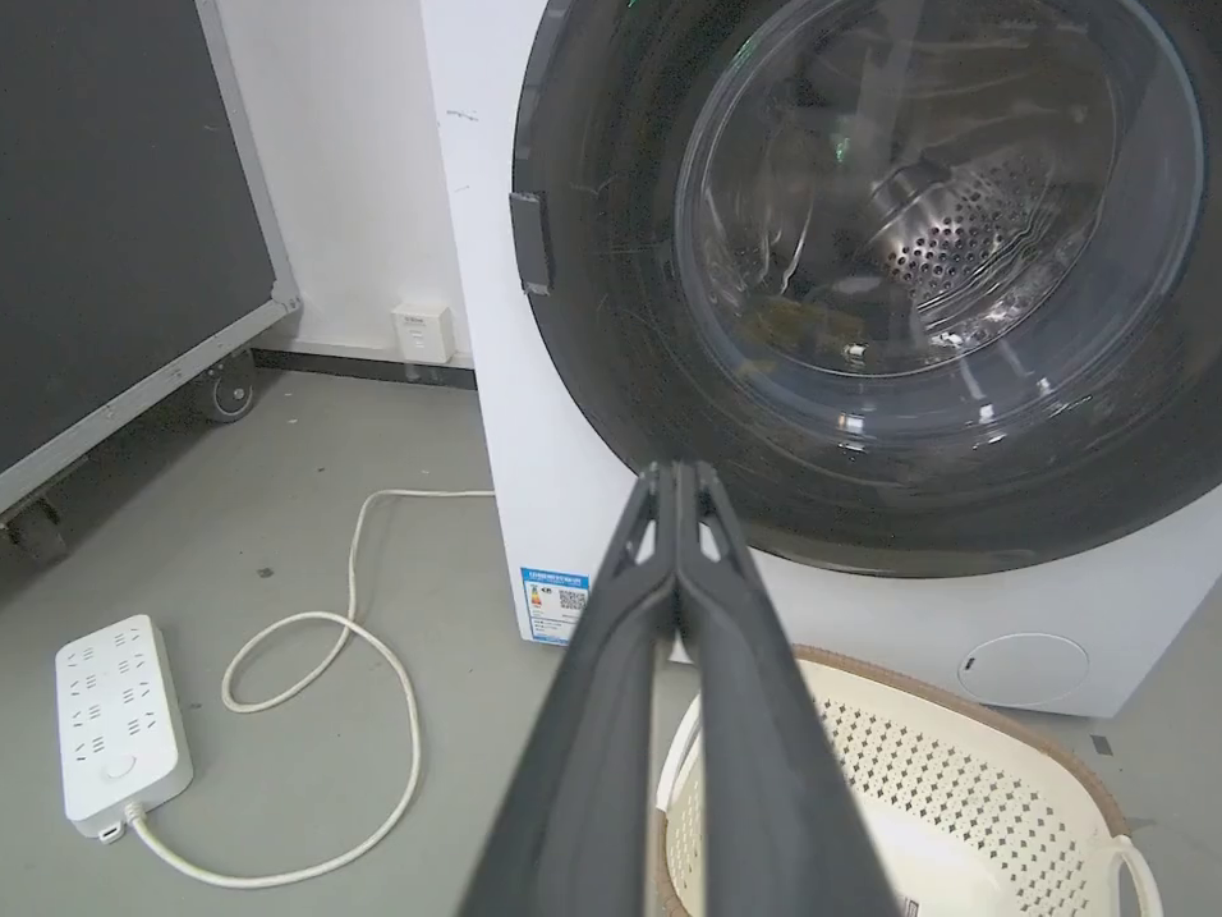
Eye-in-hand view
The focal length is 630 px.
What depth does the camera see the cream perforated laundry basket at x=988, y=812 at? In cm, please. Its depth is about 50.6 cm.
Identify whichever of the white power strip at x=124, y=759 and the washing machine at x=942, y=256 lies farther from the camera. The white power strip is farther.
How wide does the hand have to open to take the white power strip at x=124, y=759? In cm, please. Maybe 11.1 cm.
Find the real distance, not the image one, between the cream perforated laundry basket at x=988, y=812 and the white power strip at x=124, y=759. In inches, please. About 30.5 in, straight-line.
